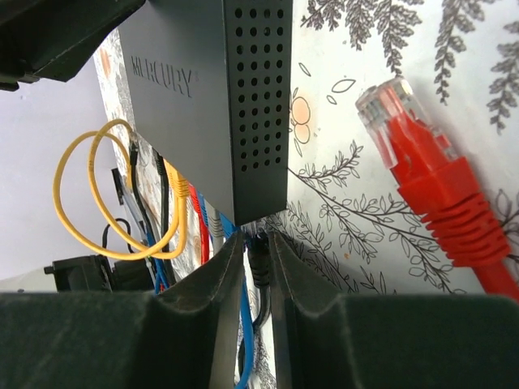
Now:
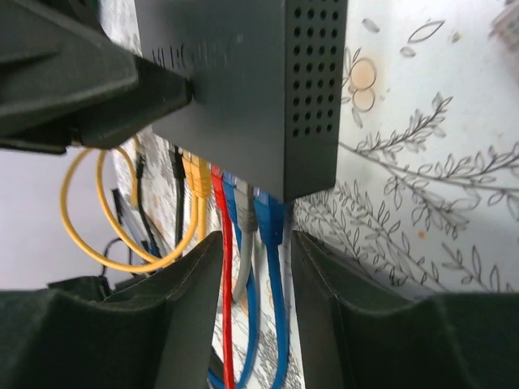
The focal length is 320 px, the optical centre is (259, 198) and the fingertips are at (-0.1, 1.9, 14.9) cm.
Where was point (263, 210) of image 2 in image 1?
[227, 222]
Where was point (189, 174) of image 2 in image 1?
[169, 174]
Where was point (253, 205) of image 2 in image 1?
[219, 216]
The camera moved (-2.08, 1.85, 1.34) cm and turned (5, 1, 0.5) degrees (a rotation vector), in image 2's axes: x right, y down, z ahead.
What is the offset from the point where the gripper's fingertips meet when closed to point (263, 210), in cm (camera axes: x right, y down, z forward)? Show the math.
In image 1: (227, 222)
Lens distortion: small
Without the rotation = (227, 222) rotated by (-5, -1, -0.5) degrees = (221, 251)
Disparity in x = 221 - 263 = -42 px
Pixels from centre = 221 - 259 = -38 px
Depth = (focal length * move right - pixels from centre * move ahead) / disparity = (320 * (-2.08) - (-38) * 1.34) / (-42) = (-665.6 - (-50.92)) / (-42) = -614.68 / (-42) = 14.6 cm
Right of the camera = (x - centre x) * depth / focal length = (263 - 259) * 14.6 / 320 = 0.2 cm
Down from the camera = (y - centre y) * depth / focal length = (210 - 198) * 14.6 / 320 = 0.5 cm
Offset = (right, down, depth) - fingertips = (0.2, 0.5, 14.6) - (-0.1, 1.9, 14.9) = (0.3, -1.4, -0.3) cm
Between the fingers? maybe
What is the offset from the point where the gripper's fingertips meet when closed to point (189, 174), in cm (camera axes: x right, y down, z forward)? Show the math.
In image 1: (169, 174)
Lens distortion: small
Without the rotation = (169, 174) rotated by (-5, -1, -0.5) degrees = (163, 203)
Disparity in y = 203 - 174 = 29 px
Pixels from centre = 203 - 198 = 5 px
Depth = (focal length * move down - pixels from centre * move ahead) / disparity = (320 * 1.85 - 5 * 1.34) / 29 = (592 - 6.7) / 29 = 585.3 / 29 = 20.2 cm
Right of the camera = (x - centre x) * depth / focal length = (189 - 259) * 20.2 / 320 = -4.4 cm
Down from the camera = (y - centre y) * depth / focal length = (174 - 198) * 20.2 / 320 = -1.5 cm
Offset = (right, down, depth) - fingertips = (-4.4, -1.5, 20.2) - (-0.1, 1.9, 14.9) = (-4.3, -3.4, 5.3) cm
Between the fingers? no
